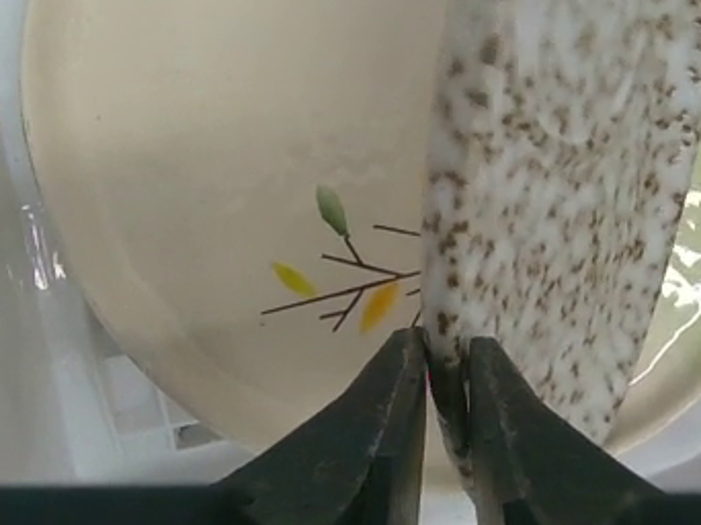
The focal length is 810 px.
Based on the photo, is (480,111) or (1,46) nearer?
(480,111)

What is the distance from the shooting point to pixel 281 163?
0.667 ft

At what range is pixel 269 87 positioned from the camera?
0.204m

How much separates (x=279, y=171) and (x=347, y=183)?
17 mm

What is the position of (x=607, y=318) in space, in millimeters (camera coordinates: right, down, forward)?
(61, 13, 186)

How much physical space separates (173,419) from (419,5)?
0.141m

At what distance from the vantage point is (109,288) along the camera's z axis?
0.661ft

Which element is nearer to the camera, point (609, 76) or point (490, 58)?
point (490, 58)

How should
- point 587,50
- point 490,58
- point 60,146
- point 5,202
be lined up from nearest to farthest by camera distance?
point 490,58
point 587,50
point 60,146
point 5,202

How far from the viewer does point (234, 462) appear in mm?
254

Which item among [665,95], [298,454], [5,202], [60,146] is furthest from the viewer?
[5,202]

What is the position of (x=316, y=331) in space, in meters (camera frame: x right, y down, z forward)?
(-0.008, 0.017, 0.201)

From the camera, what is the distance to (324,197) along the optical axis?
0.666ft

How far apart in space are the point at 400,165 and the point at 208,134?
0.048m

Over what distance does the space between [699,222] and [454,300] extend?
0.351 ft

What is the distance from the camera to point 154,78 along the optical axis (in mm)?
202

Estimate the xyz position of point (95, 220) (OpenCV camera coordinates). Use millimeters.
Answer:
(-61, -10, 202)

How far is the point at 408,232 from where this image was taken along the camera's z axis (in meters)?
0.202

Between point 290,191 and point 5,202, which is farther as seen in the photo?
point 5,202

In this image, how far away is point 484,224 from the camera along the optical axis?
13.4 cm

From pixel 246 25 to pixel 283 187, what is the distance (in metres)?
0.041

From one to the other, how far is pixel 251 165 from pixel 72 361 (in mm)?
90

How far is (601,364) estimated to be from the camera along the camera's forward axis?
0.189m
